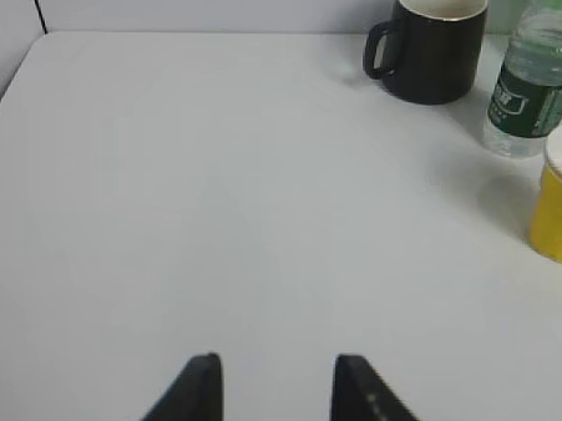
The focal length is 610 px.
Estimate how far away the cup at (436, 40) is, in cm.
56.5
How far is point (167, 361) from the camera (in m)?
0.394
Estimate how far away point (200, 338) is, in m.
0.406
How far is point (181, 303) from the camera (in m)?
0.425
